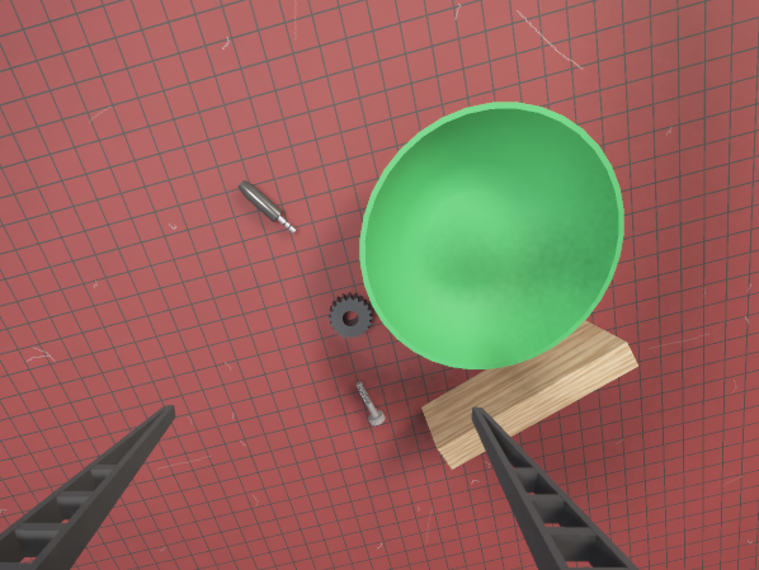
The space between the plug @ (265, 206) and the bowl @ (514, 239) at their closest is 2 inches.
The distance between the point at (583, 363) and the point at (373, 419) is 6 inches.
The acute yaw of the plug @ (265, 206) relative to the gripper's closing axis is 43°.
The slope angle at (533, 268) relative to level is 35°.
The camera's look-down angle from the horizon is 75°.
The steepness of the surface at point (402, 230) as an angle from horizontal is 36°.
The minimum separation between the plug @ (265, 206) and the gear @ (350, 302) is 2 inches.
